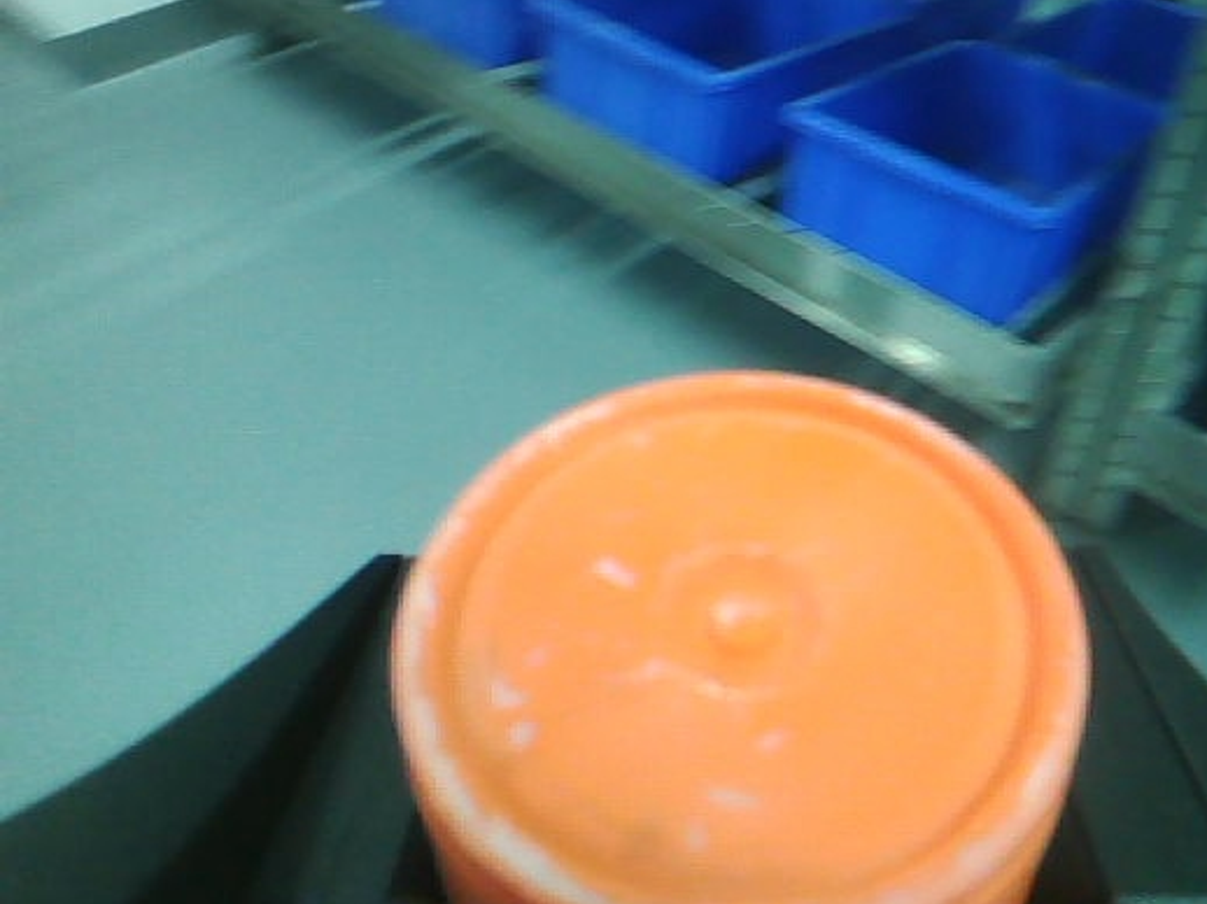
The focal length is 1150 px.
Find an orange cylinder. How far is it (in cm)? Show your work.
Location: (739, 632)
Endpoints: (392, 639), (1086, 639)
Size in pixels = 1086 − 392 = 694 px
Actual size ≈ 5.4 cm
Distance = focal length × actual size / size in pixels = 1150 × 5.4 / 694 = 8.9 cm
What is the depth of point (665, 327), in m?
1.79
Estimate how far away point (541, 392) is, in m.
1.68
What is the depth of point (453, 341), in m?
1.75
